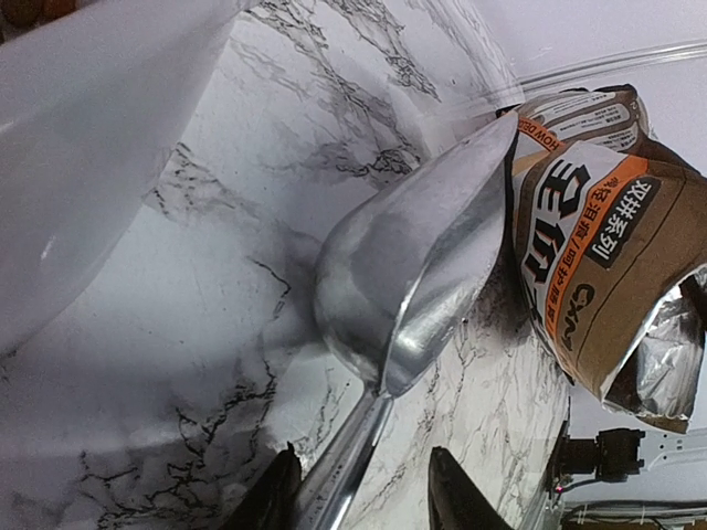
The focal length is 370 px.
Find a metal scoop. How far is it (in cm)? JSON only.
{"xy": [403, 267], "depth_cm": 8.8}
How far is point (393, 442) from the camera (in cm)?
13.9
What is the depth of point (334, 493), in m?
0.074
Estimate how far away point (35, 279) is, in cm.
5.0
